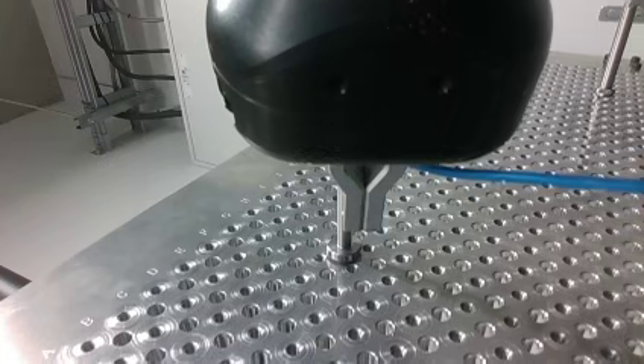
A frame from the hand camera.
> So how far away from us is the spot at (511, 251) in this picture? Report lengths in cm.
The distance from the camera to the spot at (511, 251) is 25.8 cm.
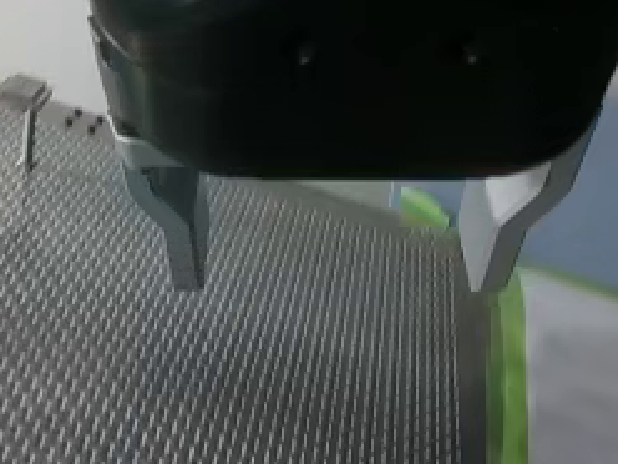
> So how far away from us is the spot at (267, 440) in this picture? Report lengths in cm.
The distance from the camera to the spot at (267, 440) is 64.1 cm.
